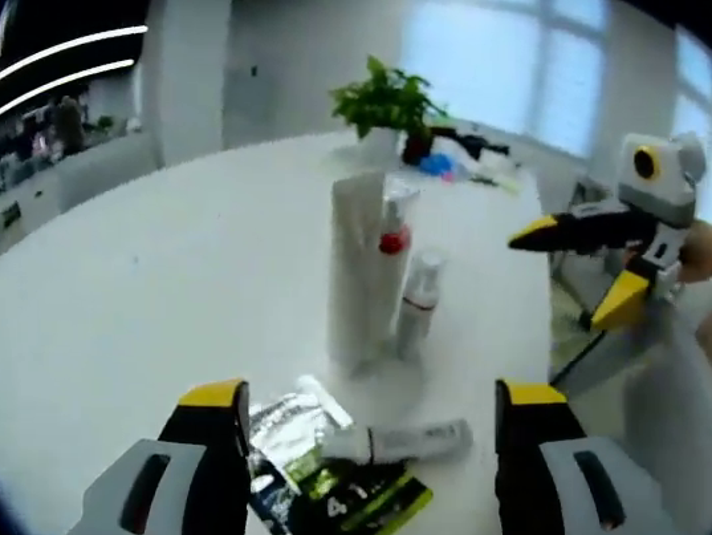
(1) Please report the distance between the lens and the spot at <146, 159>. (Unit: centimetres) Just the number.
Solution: 80.9
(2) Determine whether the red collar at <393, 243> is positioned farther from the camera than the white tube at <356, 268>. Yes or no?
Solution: yes
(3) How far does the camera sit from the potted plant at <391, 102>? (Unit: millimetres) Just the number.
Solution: 831
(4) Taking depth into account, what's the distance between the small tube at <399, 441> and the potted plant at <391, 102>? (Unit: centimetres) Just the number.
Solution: 95.0
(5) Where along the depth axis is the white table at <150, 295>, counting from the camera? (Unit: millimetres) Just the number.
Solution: 310
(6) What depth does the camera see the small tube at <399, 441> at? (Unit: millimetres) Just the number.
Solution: 176
